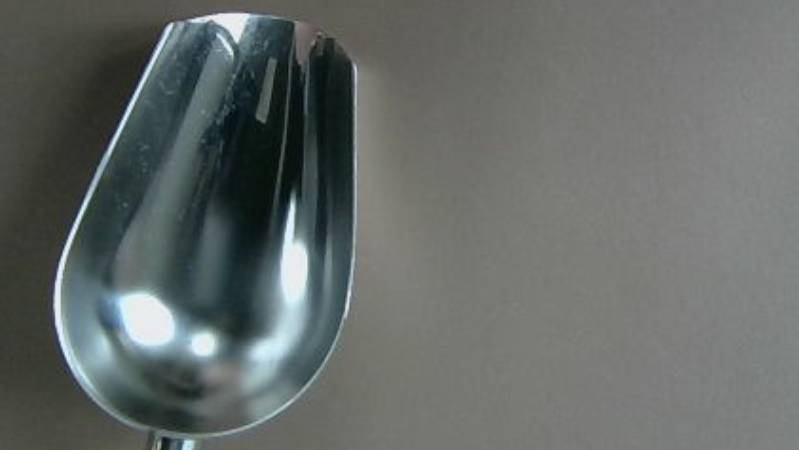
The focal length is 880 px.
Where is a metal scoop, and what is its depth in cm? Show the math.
Position in the image: (207, 257)
Opposite edges: (67, 242), (328, 357)
Size in the image = √((328 - 67)² + (357 - 242)²) = 285 px
Real size ≈ 9.8 cm
Depth = focal length × real size / size in the image = 880 × 9.8 / 285 = 30.3 cm
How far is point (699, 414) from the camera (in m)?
0.342
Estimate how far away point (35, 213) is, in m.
0.336
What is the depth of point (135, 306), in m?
0.309
